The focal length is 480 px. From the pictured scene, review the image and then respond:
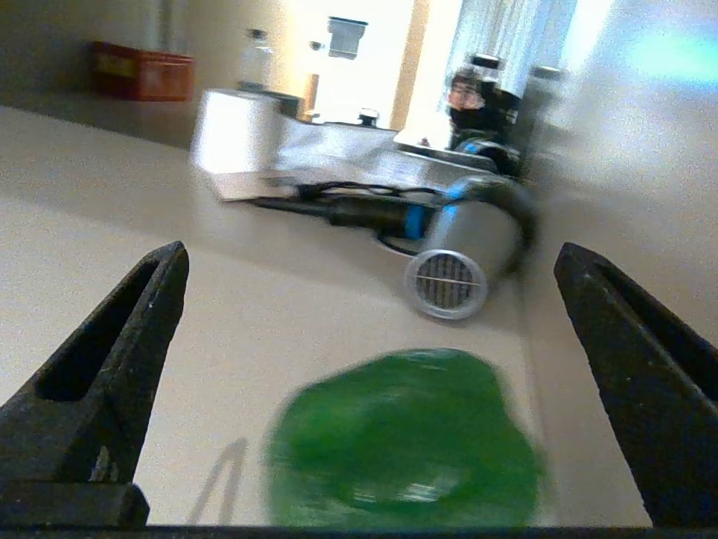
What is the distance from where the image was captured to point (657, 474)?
0.084 m

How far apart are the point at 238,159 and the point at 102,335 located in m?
0.518

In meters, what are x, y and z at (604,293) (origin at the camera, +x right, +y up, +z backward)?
(0.051, -0.005, -0.102)

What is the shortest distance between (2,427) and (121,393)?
0.055ft

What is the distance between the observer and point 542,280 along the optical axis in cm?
37.9

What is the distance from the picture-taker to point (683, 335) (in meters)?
0.090

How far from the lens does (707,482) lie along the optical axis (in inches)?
2.90

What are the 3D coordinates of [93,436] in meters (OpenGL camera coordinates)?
(-0.039, -0.024, -0.068)

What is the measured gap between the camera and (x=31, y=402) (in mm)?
68

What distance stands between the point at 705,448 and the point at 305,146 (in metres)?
0.575

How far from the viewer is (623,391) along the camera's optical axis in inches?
3.71

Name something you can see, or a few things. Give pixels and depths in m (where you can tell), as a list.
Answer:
- white roll [235,138]: 0.561 m
- beige counter [4,247]
- silver hair dryer [467,255]

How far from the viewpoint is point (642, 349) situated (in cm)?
8.9

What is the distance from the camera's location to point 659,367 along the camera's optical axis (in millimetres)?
85
